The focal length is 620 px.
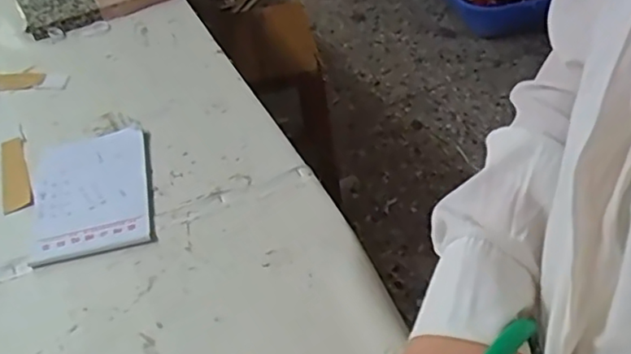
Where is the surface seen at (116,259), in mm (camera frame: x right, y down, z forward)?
(-240, 99, 744)

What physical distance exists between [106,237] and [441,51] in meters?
1.72

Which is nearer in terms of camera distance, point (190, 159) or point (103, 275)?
point (103, 275)

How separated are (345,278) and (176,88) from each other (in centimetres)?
48.6

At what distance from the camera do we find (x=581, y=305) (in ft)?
0.87

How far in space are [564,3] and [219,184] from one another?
0.54 meters

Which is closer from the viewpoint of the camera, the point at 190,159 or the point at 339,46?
the point at 190,159

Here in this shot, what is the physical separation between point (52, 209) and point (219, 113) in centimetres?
27.6

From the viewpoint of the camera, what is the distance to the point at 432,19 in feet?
7.95

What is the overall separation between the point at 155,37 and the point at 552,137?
89.5 centimetres

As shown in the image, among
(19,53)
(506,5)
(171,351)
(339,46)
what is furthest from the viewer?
(339,46)

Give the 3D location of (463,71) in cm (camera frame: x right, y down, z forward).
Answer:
(52.1, -37.0, 216.8)

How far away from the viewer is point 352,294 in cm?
67.8

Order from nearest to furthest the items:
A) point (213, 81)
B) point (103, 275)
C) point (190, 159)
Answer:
1. point (103, 275)
2. point (190, 159)
3. point (213, 81)

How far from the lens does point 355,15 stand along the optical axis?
8.122 feet

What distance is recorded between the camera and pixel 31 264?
747mm

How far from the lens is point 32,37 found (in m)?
1.17

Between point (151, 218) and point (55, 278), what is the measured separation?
0.13 meters

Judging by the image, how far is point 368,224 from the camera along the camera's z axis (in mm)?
1710

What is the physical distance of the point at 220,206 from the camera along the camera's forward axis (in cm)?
79.3

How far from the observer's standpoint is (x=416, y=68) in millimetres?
2171

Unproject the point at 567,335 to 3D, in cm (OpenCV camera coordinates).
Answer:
(11.0, 6.9, 26.9)
